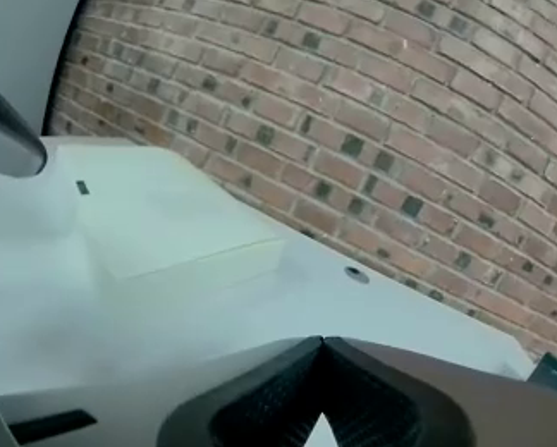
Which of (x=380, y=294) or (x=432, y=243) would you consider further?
(x=432, y=243)

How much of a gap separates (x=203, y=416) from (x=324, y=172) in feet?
1.759

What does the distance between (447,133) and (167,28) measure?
75.3 centimetres

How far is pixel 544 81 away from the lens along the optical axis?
341mm

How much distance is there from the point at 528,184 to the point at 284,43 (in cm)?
64.4

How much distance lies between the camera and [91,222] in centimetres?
24.1

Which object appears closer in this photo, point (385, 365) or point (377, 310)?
point (385, 365)

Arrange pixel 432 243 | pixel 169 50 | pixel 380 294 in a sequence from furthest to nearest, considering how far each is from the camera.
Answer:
pixel 169 50
pixel 432 243
pixel 380 294

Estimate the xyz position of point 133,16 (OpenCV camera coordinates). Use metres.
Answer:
(-0.454, -0.594, 0.604)

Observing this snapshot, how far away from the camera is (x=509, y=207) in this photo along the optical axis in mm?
440

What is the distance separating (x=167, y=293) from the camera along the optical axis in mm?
253

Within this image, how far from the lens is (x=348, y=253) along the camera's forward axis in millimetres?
585

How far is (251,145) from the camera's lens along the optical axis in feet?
1.938

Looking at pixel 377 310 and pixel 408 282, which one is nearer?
pixel 377 310

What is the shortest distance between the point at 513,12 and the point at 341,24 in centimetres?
40.3

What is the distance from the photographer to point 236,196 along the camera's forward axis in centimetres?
63.5

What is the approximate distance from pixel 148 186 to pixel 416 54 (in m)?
0.559

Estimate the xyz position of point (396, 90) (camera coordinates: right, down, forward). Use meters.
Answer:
(0.239, -0.280, 0.461)

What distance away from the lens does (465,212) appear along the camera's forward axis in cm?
47.7

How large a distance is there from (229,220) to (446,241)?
0.470 meters

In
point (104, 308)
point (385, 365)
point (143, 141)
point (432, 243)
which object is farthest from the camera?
point (143, 141)

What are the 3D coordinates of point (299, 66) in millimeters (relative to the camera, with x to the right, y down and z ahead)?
(38, -345, 510)

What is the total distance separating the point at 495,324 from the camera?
50.9 centimetres
